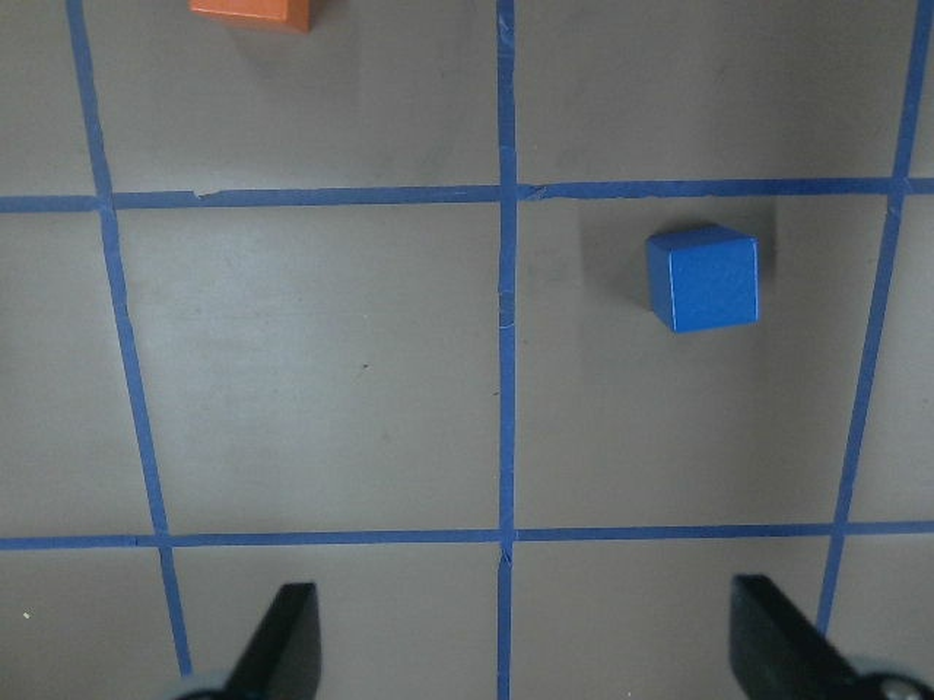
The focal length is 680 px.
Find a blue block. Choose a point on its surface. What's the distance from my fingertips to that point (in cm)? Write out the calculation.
Where the fingertips would meet: pixel (519, 594), depth: about 16.0 cm
Blue block: pixel (702, 269), depth: about 37.5 cm
Ahead = object depth - fingertip depth = 37.5 - 16.0 = 21.5 cm
Right of the fingertips: about 11.7 cm
Down from the fingertips: about -10.2 cm
Straight-line distance = sqrt(ahead^2 + right^2 + down^2) = sqrt(21.5^2 + 11.7^2 + (-10.2)^2) = 26.5 cm
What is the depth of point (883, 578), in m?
0.497
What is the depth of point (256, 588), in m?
0.498
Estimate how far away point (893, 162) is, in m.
0.408
